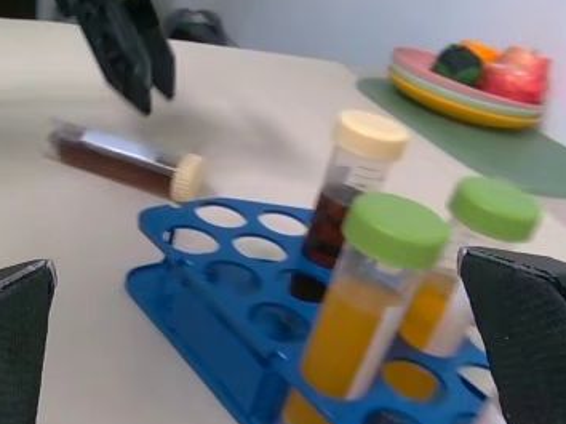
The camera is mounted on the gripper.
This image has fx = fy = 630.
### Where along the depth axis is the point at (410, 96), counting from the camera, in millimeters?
about 826 mm

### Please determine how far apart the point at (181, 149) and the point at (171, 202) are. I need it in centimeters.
about 9.1 cm

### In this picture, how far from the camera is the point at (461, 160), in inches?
about 26.2 in

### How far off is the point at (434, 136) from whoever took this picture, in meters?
about 0.714 m

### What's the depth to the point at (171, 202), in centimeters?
about 42.3 cm

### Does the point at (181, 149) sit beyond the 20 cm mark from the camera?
yes

